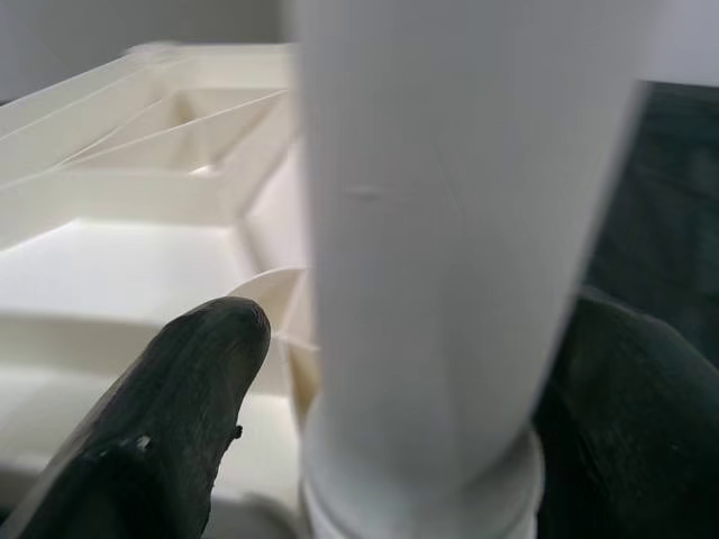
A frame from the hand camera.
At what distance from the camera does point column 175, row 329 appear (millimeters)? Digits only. 75
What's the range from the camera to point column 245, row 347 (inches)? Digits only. 3.1
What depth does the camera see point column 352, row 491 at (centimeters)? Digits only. 6.6
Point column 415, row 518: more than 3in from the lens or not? No.
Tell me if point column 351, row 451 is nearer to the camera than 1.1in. No.
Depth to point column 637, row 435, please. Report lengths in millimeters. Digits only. 62
